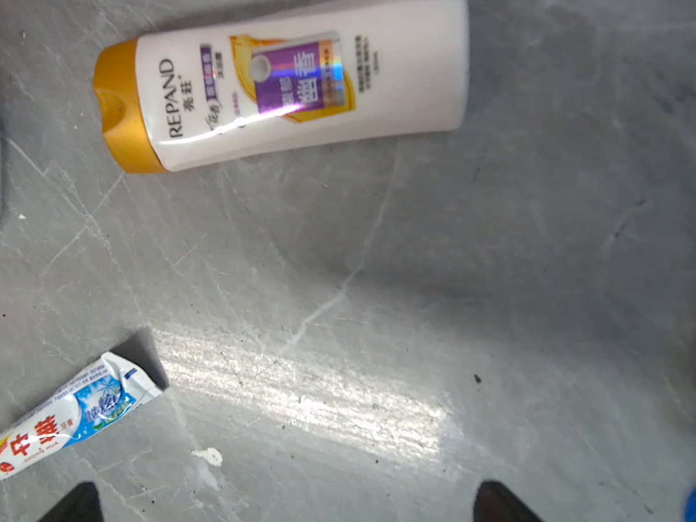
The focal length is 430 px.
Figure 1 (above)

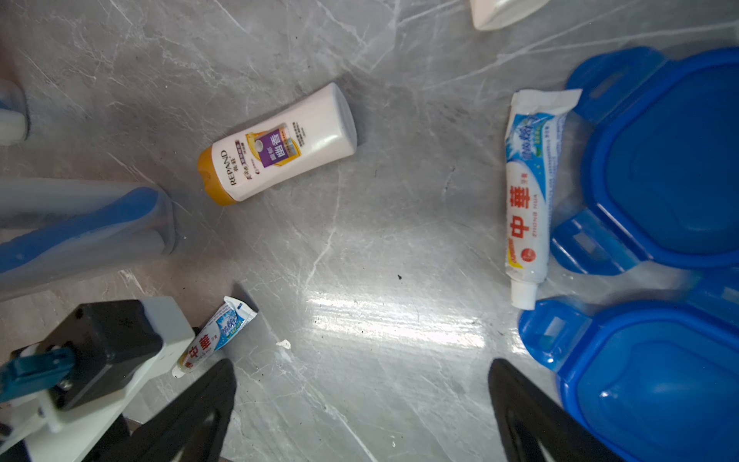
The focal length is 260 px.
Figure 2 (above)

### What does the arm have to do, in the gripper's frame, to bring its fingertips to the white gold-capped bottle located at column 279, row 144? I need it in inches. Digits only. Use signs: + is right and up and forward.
[-2.0, +2.3, +3.9]

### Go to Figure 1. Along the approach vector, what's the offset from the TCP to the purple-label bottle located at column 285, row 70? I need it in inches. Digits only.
2.8

